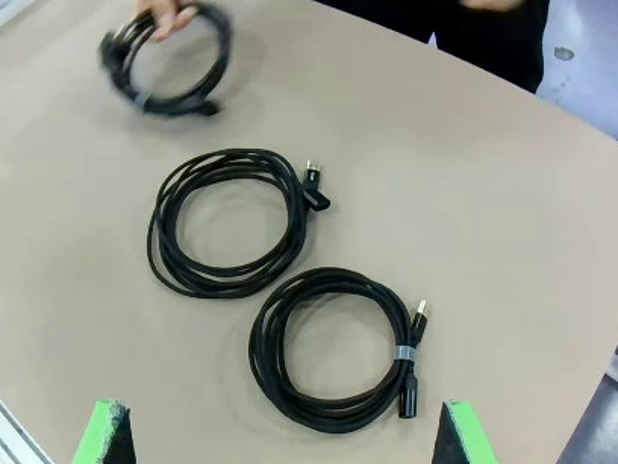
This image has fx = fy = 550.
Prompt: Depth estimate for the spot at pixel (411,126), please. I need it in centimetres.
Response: It's about 56.4 cm away.

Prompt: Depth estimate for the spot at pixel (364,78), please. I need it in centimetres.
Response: It's about 60.7 cm away.

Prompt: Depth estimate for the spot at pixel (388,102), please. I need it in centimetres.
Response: It's about 58.4 cm away.

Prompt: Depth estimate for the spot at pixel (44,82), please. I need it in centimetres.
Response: It's about 66.9 cm away.

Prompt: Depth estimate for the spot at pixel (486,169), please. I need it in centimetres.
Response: It's about 52.9 cm away.

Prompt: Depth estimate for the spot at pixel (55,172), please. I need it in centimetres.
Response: It's about 58.1 cm away.

